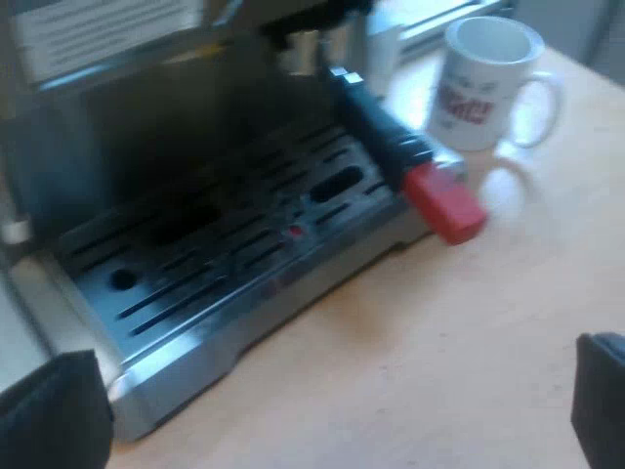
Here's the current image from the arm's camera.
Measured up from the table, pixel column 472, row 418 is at 0.0 cm.
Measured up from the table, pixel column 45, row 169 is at 11.2 cm.
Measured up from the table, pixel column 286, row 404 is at 0.0 cm.
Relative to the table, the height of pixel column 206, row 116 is 9.9 cm.
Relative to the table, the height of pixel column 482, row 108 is 5.0 cm.
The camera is 36.1 cm above the table.
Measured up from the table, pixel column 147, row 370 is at 5.4 cm.
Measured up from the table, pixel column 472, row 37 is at 7.7 cm.
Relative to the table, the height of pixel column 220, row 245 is 5.6 cm.
